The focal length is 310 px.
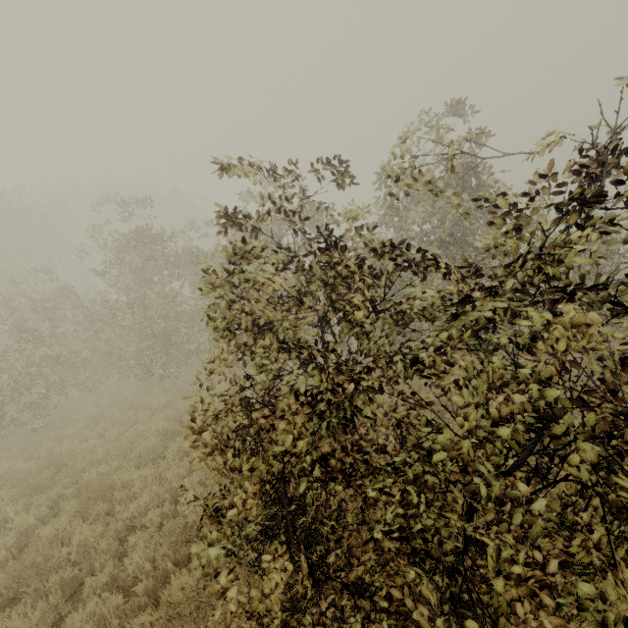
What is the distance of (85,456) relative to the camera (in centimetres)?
755

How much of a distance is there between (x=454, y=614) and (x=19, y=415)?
41.0ft

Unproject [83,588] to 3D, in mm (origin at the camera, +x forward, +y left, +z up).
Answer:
(4664, 3418, -4074)

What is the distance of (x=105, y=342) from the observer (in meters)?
13.1

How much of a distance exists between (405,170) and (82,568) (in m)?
6.90

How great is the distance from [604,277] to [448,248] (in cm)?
709

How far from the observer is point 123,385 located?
1415 centimetres

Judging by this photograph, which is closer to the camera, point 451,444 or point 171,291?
point 451,444

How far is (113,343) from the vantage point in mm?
13633

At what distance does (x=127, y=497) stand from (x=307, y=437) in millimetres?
6612

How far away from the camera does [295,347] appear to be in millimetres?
2424

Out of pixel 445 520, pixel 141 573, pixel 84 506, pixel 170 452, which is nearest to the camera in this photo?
pixel 445 520

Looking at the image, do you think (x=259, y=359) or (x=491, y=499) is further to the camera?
(x=259, y=359)

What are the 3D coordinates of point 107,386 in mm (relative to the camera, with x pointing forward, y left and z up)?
(14383, 9461, -3304)

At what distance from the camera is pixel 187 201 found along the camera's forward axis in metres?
32.5

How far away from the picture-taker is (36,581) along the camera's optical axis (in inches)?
175

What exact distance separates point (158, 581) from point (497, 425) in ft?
17.1

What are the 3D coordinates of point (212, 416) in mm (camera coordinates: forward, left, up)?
(2154, 697, -704)

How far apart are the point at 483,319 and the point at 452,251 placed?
7.34 meters

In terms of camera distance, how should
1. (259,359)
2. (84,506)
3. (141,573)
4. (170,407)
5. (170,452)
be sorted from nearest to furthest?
(259,359) → (141,573) → (84,506) → (170,452) → (170,407)

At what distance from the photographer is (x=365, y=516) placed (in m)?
1.87

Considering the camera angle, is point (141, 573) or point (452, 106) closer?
point (141, 573)

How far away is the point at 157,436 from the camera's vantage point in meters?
8.53
